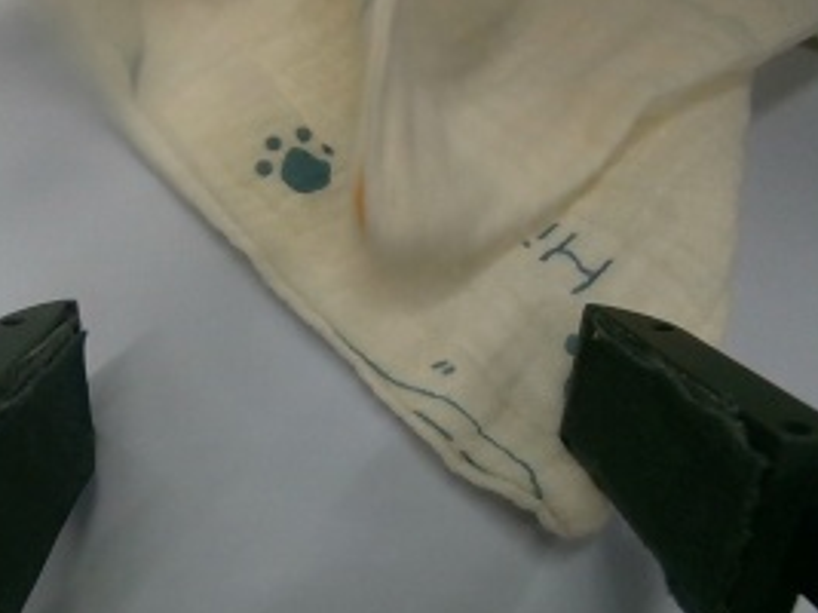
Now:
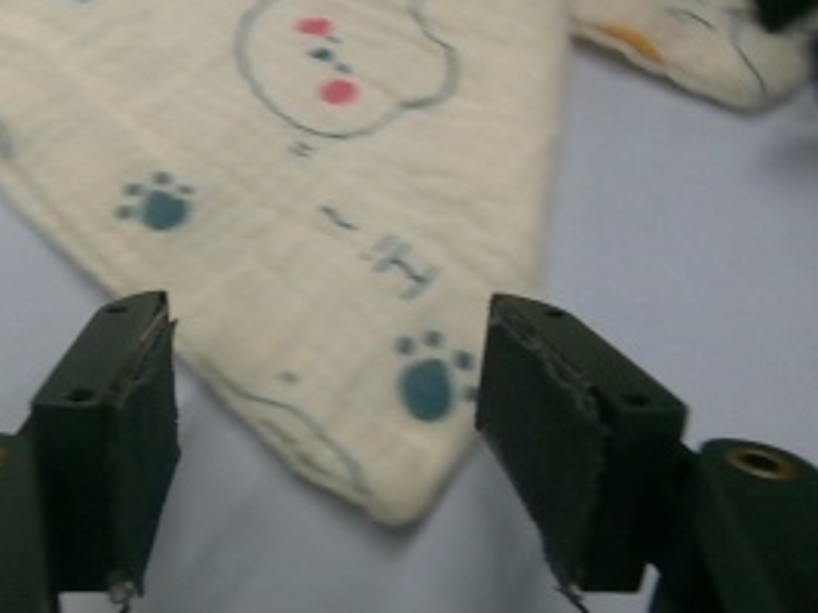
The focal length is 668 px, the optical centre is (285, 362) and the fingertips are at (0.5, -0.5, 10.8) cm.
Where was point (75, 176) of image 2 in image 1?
[208, 119]
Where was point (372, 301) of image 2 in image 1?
[534, 292]
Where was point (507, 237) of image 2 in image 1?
[693, 229]
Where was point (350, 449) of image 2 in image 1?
[518, 449]
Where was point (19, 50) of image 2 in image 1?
out of view
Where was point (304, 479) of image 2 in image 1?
[464, 478]
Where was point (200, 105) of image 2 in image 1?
[344, 54]
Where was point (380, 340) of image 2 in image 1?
[545, 335]
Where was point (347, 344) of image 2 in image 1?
[508, 337]
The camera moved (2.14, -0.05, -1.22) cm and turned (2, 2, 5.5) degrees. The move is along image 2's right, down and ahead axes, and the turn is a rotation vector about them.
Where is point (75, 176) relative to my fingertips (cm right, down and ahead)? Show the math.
In image 1: (208, 119)
Lens distortion: small
With the camera's turn undone = (208, 119) rotated by (-2, -2, -5.5) degrees = (164, 153)
Disparity in x = 164 - 75 = 89 px
Pixels from centre = 164 - 285 = -121 px
Depth = (focal length * move right - pixels from centre * move ahead) / disparity = (668 * 2.14 - (-121) * (-1.22)) / 89 = (1429.52 - 147.62) / 89 = 1281.9 / 89 = 14.4 cm
Right of the camera = (x - centre x) * depth / focal length = (75 - 285) * 14.4 / 668 = -4.5 cm
Down from the camera = (y - centre y) * depth / focal length = (176 - 362) * 14.4 / 668 = -4.0 cm
From the fingertips = (right, down, depth) - fingertips = (-4.5, -4.0, 14.4) - (0.5, -0.5, 10.8) = (-5.0, -3.5, 3.6) cm
Between the fingers? no
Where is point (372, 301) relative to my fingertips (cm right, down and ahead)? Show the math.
In image 1: (534, 292)
Lens distortion: small
With the camera's turn undone = (534, 292) rotated by (-2, -2, -5.5) degrees = (500, 294)
Disparity in x = 500 - 372 = 128 px
Pixels from centre = 500 - 285 = 215 px
Depth = (focal length * move right - pixels from centre * move ahead) / disparity = (668 * 2.14 - 215 * (-1.22)) / 128 = (1429.52 - (-262.3)) / 128 = 1691.82 / 128 = 13.2 cm
Right of the camera = (x - centre x) * depth / focal length = (372 - 285) * 13.2 / 668 = 1.7 cm
Down from the camera = (y - centre y) * depth / focal length = (301 - 362) * 13.2 / 668 = -1.2 cm
From the fingertips = (right, down, depth) - fingertips = (1.7, -1.2, 13.2) - (0.5, -0.5, 10.8) = (1.2, -0.7, 2.4) cm
Between the fingers? no
